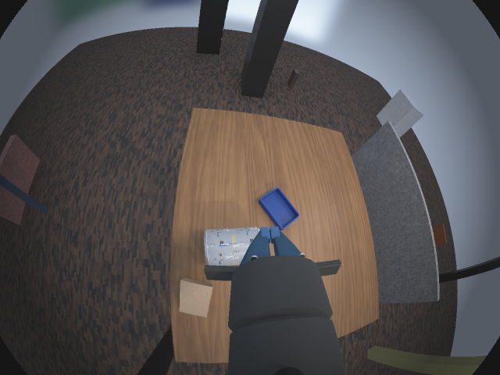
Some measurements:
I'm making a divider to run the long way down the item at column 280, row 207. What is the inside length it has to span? ~8.5 cm
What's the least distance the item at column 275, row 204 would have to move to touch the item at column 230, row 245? ~5.6 cm
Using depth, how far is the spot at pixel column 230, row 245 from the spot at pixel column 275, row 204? ~17.6 cm
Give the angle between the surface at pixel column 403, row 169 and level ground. ~90°
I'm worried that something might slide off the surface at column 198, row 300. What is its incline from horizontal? ~41°
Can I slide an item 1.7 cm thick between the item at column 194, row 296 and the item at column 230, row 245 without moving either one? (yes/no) Yes
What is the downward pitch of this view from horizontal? ~62°
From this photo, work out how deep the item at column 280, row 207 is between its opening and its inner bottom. ~1.5 cm
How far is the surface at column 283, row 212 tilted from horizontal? ~0°
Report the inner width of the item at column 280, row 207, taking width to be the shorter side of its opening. ~5.5 cm
